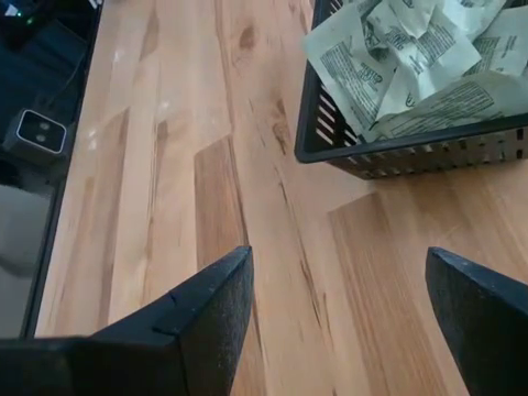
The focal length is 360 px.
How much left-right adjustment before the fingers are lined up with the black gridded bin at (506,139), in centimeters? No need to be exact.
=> 6 centimeters right
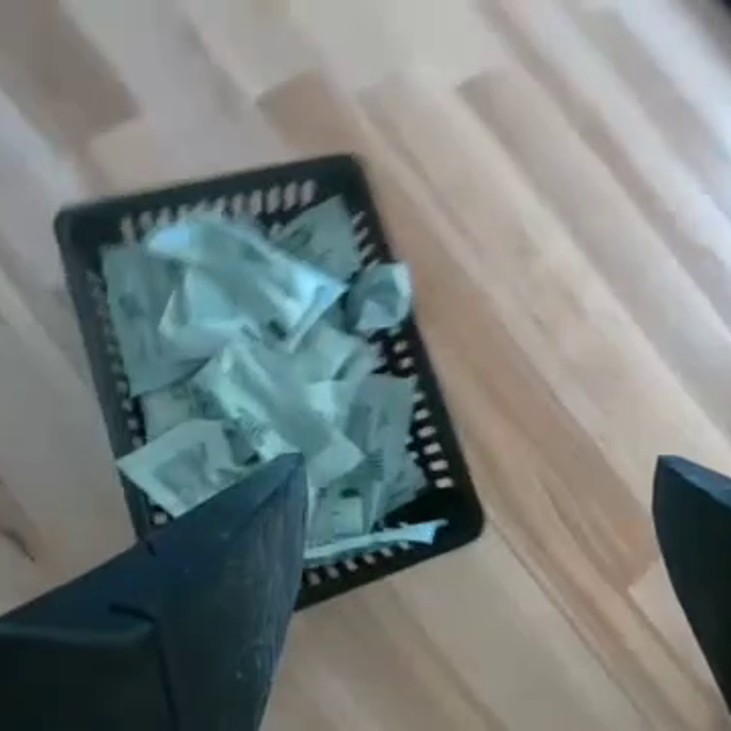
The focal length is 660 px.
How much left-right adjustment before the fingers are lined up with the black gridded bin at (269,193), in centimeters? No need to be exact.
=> 7 centimeters left
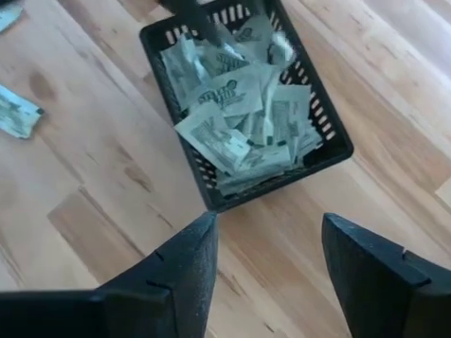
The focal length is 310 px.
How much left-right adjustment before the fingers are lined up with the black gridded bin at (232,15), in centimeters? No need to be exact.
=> 2 centimeters left
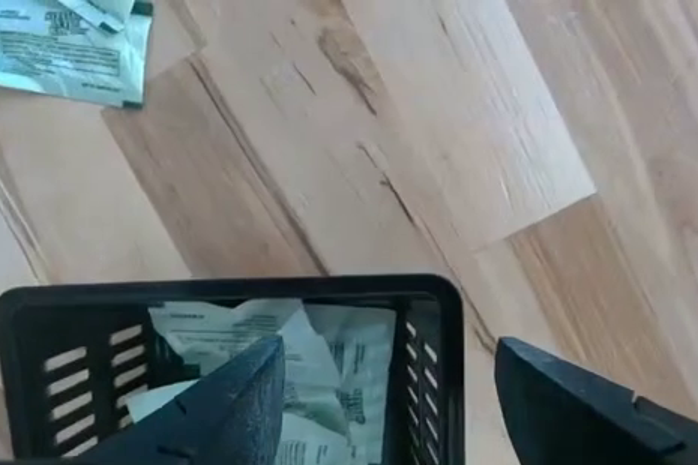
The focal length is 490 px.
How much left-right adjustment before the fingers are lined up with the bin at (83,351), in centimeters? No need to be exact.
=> 9 centimeters left
